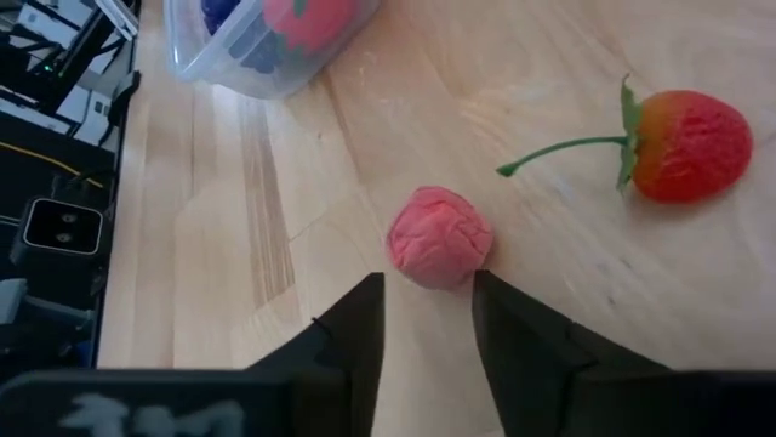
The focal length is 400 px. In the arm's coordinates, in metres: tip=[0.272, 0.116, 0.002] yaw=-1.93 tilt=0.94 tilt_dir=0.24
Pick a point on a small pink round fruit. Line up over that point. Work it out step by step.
Small pink round fruit: pixel (440, 234)
Where the gripper would land: (427, 287)
Gap right in the image ≈ 0.008 m
Gap up in the image ≈ 0.012 m
Image right, in the arm's axes = (cos(yaw), sin(yaw)) = (cos(-1.93), sin(-1.93)) = (-0.352, -0.936)
Image up, in the arm's axes = (-sin(yaw), cos(yaw)) = (0.936, -0.352)
Move = gap right · image right + gap up · image up = 0.008 · (-0.352, -0.936) + 0.012 · (0.936, -0.352) = (0.008, -0.012) m
Goal = tip + move = (0.272, 0.116) + (0.008, -0.012) = (0.280, 0.104) m
Distance to move = √(0.008² + (-0.012)²) = 0.014 m
Lined up before the move (within 0.02 m)? 0.014 < 0.02, so yes
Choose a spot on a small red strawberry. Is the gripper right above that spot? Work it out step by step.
Small red strawberry: pixel (685, 143)
Where the gripper would land: (427, 287)
Gap right in the image ≈ 0.064 m
Gap up in the image ≈ 0.023 m
Image right, in the arm's axes = (cos(yaw), sin(yaw)) = (cos(-1.93), sin(-1.93)) = (-0.352, -0.936)
Image up, in the arm's axes = (-sin(yaw), cos(yaw)) = (0.936, -0.352)
Move = gap right · image right + gap up · image up = 0.064 · (-0.352, -0.936) + 0.023 · (0.936, -0.352) = (-0.001, -0.068) m
Goal = tip + move = (0.272, 0.116) + (-0.001, -0.068) = (0.271, 0.048) m
Distance to move = √((-0.001)² + (-0.068)²) = 0.068 m
Lined up (within 0.02 m)? 0.068 ≥ 0.02, so no
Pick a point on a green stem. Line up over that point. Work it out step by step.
Green stem: pixel (507, 169)
Where the gripper would land: (427, 287)
Gap right in the image ≈ 0.020 m
Gap up in the image ≈ 0.037 m
Image right, in the arm's axes = (cos(yaw), sin(yaw)) = (cos(-1.93), sin(-1.93)) = (-0.352, -0.936)
Image up, in the arm's axes = (-sin(yaw), cos(yaw)) = (0.936, -0.352)
Move = gap right · image right + gap up · image up = 0.020 · (-0.352, -0.936) + 0.037 · (0.936, -0.352) = (0.028, -0.032) m
Goal = tip + move = (0.272, 0.116) + (0.028, -0.032) = (0.300, 0.084) m
Distance to move = √(0.028² + (-0.032)²) = 0.043 m
Lined up before the move (within 0.02 m)? 0.043 ≥ 0.02, so no
